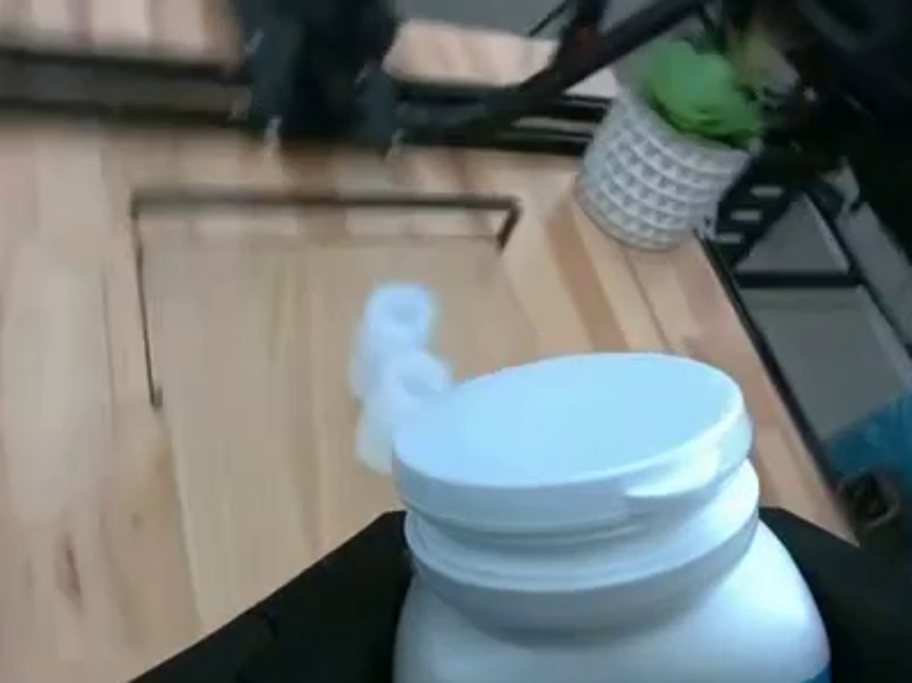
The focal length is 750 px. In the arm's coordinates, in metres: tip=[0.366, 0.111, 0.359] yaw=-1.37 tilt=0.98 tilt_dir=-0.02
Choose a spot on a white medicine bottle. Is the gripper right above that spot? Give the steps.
White medicine bottle: pixel (569, 459)
Going straight down, the gripper lands at: (577, 550)
Error right in the picture ≈ -0.016 m
Error up in the picture ≈ -0.008 m, ignoring height (the point only appears above the landing spot because of the viewpoint)
Picture right, in the arm's axes = (cos(yaw), sin(yaw)) = (cos(-1.37), sin(-1.37)) = (0.199, -0.980)
Picture up, in the arm's axes = (-sin(yaw), cos(yaw)) = (0.980, 0.199)
Move = error right × picture right + error up × picture up = -0.016 × (0.199, -0.980) + (-0.008) × (0.980, 0.199) = (-0.011, 0.014) m
Target = tip + move = (0.366, 0.111) + (-0.011, 0.014) = (0.355, 0.125) m
Distance to move = √((-0.011)² + 0.014²) = 0.018 m
Lined up (within 0.02 m)? 0.018 < 0.02, so yes
